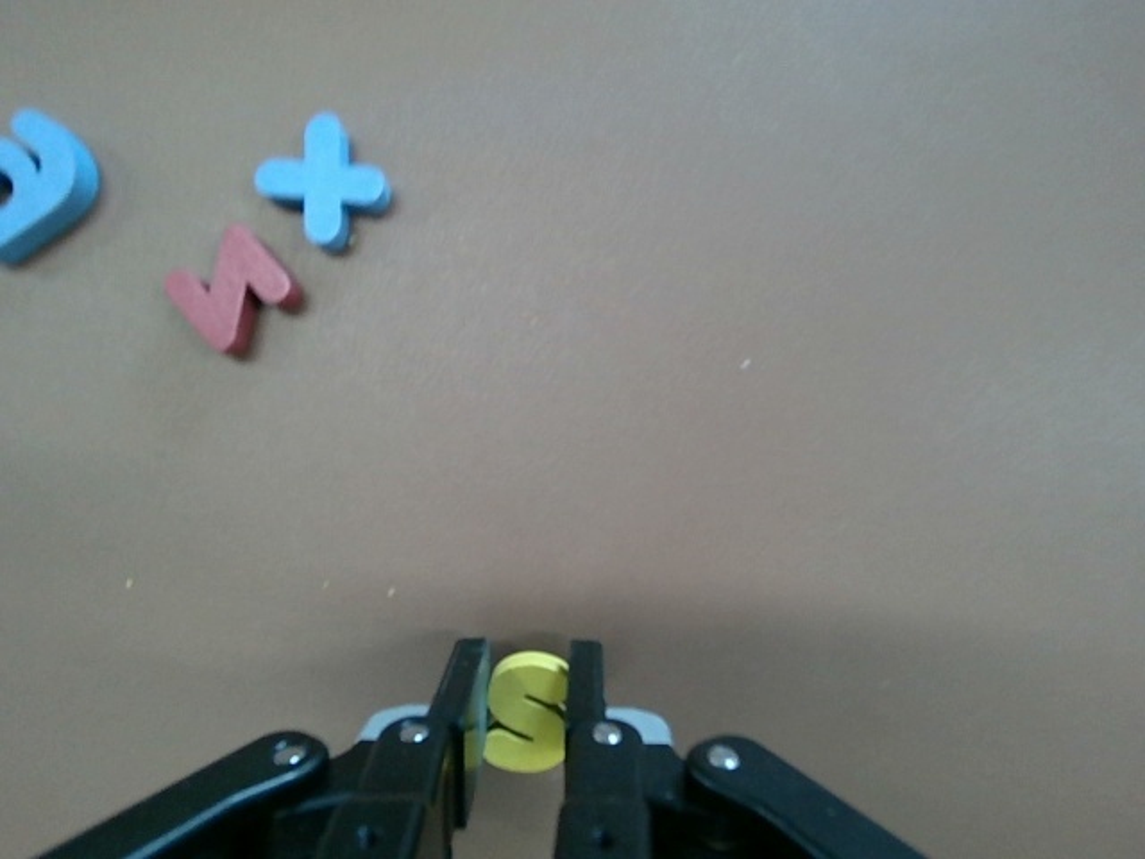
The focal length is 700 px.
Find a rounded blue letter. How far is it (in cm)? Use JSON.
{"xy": [42, 185], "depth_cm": 16.2}
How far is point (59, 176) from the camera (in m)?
0.162
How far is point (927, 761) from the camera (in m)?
0.167
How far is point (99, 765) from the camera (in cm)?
16.4
